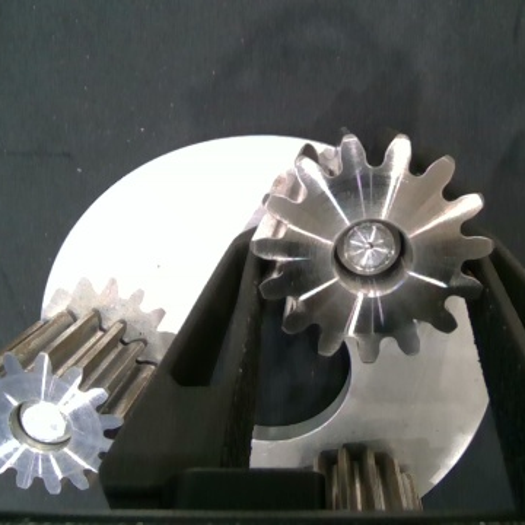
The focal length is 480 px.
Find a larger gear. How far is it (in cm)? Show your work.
Location: (371, 250)
Endpoints: (350, 134), (391, 337)
Span in pixels = sqrt((391 - 350)^2 + (337 - 134)^2) = 207 px
Real span ≈ 4.4 cm
Distance from the camera = focal length * real span / span in pixels = 480 * 4.4 / 207 = 10.2 cm
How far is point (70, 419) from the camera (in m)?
0.123
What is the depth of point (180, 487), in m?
0.061
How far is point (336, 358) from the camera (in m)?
0.145
